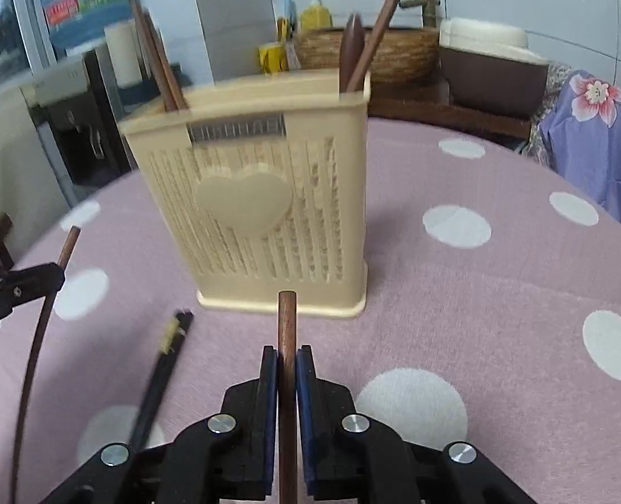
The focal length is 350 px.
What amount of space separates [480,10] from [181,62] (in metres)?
0.910

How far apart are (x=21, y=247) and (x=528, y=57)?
4.550 feet

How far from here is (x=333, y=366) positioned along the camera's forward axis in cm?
21.6

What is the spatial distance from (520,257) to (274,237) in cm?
22.4

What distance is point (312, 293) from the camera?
23.9 centimetres

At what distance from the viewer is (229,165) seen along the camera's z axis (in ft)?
0.584

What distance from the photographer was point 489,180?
38.1cm

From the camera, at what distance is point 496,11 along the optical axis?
2.452 ft

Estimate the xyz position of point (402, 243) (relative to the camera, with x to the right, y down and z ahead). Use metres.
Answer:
(0.082, -0.008, 0.303)

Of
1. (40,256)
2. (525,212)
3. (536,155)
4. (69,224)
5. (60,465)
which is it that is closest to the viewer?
(60,465)

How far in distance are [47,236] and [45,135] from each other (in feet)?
2.324

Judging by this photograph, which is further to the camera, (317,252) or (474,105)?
(474,105)

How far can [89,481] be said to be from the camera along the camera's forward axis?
4.6cm

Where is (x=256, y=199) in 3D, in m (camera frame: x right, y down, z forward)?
(-0.030, -0.029, 0.190)

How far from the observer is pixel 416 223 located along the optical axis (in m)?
0.325

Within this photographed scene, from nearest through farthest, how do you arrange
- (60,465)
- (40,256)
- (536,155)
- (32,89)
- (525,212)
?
(60,465) < (525,212) < (40,256) < (536,155) < (32,89)

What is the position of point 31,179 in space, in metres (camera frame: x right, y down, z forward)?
(-0.864, -0.243, 0.807)

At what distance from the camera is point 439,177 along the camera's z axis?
392 mm

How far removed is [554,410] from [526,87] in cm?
59.4

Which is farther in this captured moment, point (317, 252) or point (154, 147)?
point (317, 252)

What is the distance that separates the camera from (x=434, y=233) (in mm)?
310

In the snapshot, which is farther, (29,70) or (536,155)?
(29,70)

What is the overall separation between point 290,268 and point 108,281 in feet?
0.676
